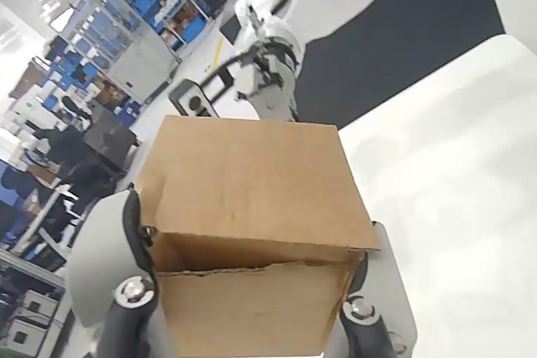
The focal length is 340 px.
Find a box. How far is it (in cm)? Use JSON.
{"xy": [256, 214], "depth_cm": 11.0}
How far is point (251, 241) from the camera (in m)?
0.10
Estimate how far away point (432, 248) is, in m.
0.46
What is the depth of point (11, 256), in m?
2.81
